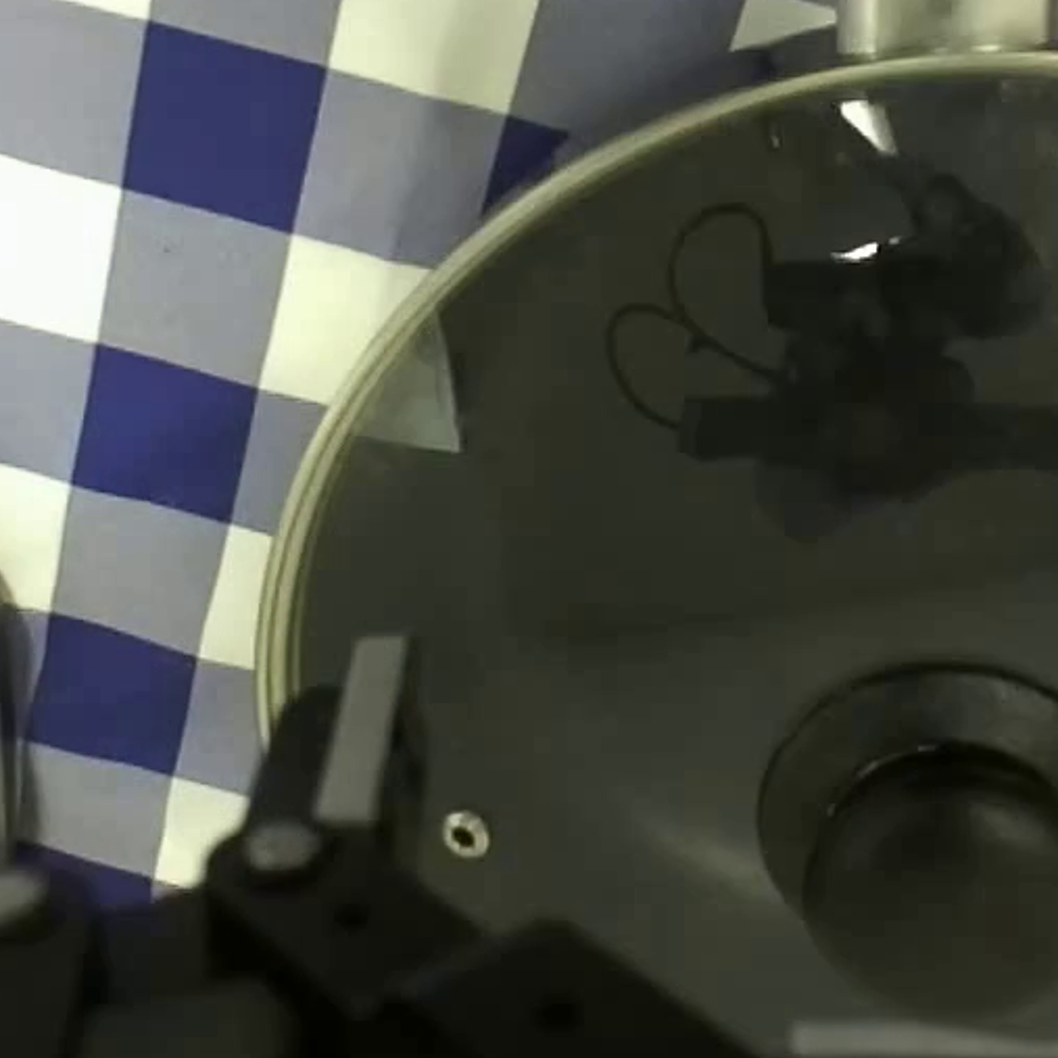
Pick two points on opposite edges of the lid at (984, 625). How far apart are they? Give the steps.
Actual size ≈ 14.7 cm
Opposite edges: (965, 1028), (1011, 55)
Apparent size = sqrt((1011 - 965)^2 + (1028 - 55)^2) = 974 px
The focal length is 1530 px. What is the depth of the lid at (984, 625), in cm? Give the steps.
Depth = focal length * actual size / apparent size = 1530 * 14.7 / 974 = 23.1 cm
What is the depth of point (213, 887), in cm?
11.2
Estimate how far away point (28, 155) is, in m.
0.368
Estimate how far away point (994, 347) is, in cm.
24.3
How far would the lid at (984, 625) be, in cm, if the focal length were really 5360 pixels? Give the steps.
Depth = focal length * actual size / apparent size = 5360 * 14.7 / 974 = 80.9 cm
